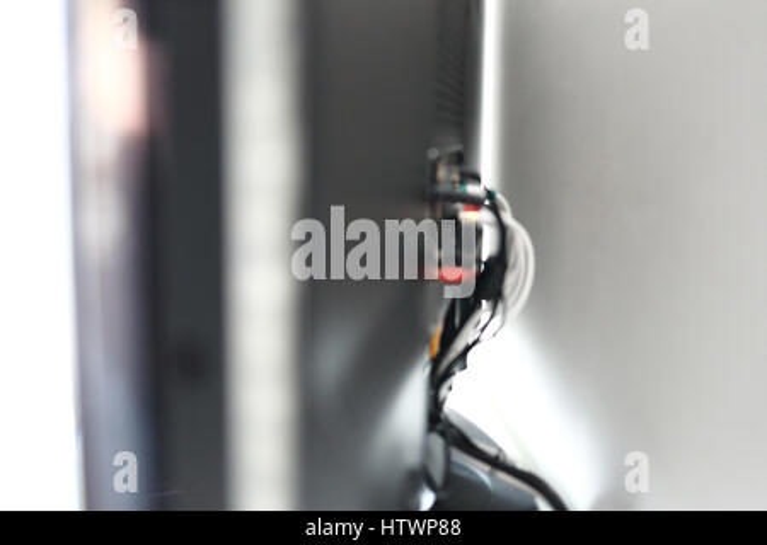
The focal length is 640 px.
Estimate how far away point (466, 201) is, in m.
0.514
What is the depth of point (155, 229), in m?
0.263
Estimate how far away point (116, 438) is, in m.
0.273
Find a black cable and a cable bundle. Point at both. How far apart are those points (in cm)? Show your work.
Black cable: at (505, 467), depth ≈ 50.2 cm
Cable bundle: at (481, 315), depth ≈ 54.6 cm
Difference across the image ≈ 11.6 cm
Depth difference = 54.6 − 50.2 = 4.4 cm
Distance = √(difference across the image² + depth difference²) = √(11.6² + 4.4²) = 12.4 cm
